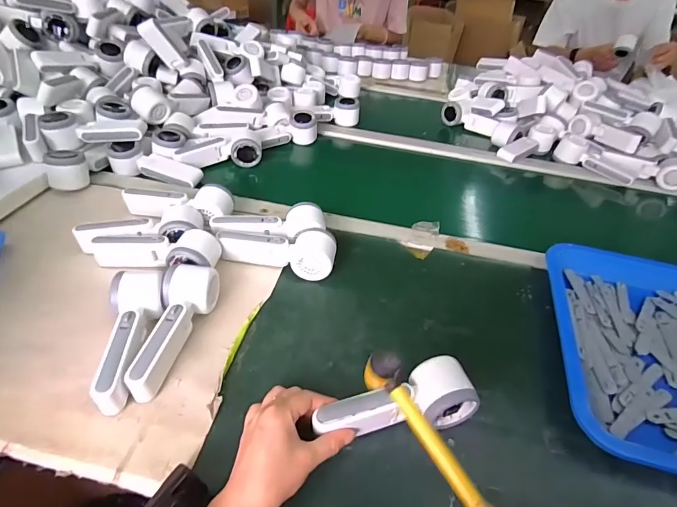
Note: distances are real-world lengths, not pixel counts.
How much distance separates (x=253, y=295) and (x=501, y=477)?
0.350 meters

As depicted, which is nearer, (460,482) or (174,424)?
(460,482)

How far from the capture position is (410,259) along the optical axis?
0.618m

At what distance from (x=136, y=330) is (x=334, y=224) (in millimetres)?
345

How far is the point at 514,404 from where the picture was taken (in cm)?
44.3

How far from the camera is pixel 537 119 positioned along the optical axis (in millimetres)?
985

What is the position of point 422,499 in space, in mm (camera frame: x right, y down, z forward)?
(80, 233, 377)

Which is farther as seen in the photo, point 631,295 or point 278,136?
point 278,136

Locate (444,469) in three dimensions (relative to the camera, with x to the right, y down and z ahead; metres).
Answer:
(0.079, 0.162, 0.299)

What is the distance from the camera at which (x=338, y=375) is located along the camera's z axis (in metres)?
0.459

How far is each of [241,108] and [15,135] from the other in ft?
1.329

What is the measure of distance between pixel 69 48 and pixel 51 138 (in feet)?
0.956

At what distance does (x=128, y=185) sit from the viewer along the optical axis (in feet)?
2.392

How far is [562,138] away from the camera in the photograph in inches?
36.07

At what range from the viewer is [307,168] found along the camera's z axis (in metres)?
0.975

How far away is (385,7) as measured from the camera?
5.064 feet

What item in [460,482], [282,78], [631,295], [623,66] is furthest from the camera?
[623,66]

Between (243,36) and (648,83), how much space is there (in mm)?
1294

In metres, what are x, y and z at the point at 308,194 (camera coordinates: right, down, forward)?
(-0.077, -0.149, 1.015)

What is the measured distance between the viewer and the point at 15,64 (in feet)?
2.506

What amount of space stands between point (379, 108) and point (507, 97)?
1.435ft

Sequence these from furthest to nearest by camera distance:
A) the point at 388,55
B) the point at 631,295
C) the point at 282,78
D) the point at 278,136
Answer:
the point at 388,55 → the point at 282,78 → the point at 278,136 → the point at 631,295

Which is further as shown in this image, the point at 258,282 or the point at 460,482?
the point at 258,282
